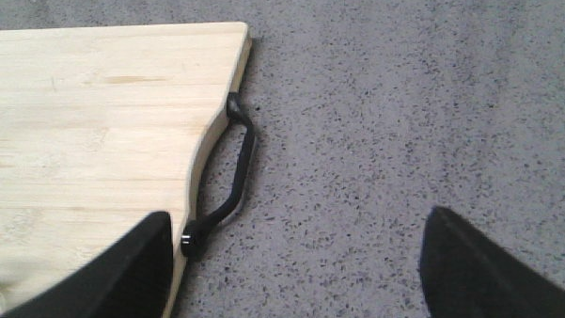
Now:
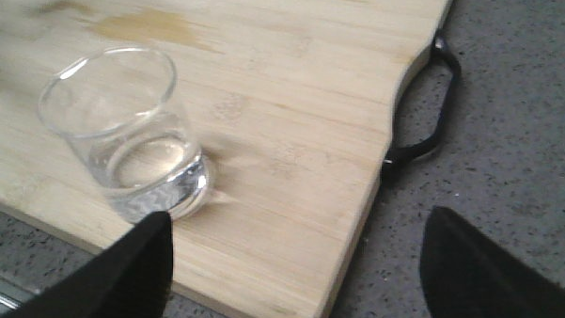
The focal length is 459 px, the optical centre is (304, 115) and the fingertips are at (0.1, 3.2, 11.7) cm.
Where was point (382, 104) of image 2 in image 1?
[179, 180]
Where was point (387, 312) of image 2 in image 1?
out of view
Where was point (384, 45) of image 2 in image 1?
[179, 119]
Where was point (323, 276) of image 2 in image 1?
out of view
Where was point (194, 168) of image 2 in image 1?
out of view
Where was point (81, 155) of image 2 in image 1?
out of view
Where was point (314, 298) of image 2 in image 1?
out of view
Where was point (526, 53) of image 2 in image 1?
[312, 96]
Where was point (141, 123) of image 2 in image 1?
out of view
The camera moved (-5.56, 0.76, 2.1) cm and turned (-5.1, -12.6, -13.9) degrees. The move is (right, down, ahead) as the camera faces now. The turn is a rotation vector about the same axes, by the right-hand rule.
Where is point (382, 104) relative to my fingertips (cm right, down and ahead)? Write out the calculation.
Same point in image 1: (179, 180)
Lens distortion: small
Without the rotation = (179, 180) rotated by (5.1, 12.6, 13.9) degrees = (276, 119)
Disparity in x = 276 - 382 = -106 px
Pixels from centre = 276 - 304 = -28 px
Depth = (focal length * move right - pixels from centre * move ahead) / disparity = (459 * (-5.56) - (-28) * 2.1) / (-106) = (-2552.04 - (-58.8)) / (-106) = -2493.24 / (-106) = 23.5 cm
Right of the camera = (x - centre x) * depth / focal length = (382 - 304) * 23.5 / 459 = 4.0 cm
Down from the camera = (y - centre y) * depth / focal length = (104 - 115) * 23.5 / 459 = -0.6 cm
From the fingertips = (right, down, depth) - fingertips = (4.0, -0.6, 23.5) - (0.1, 3.2, 11.7) = (3.9, -3.8, 11.8) cm
Between the fingers? no
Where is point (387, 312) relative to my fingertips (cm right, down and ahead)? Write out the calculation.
Same point in image 1: out of view, so can't triangulate
Depth: about 18.0 cm
Right of the camera = (x - centre x) * depth / focal length = (387 - 304) * 18.0 / 459 = 3.3 cm
Down from the camera = (y - centre y) * depth / focal length = (312 - 115) * 18.0 / 459 = 7.7 cm
From the fingertips = (right, down, depth) - fingertips = (3.3, 7.7, 18.0) - (0.1, 3.2, 11.7) = (3.2, 4.5, 6.3) cm
Between the fingers? no
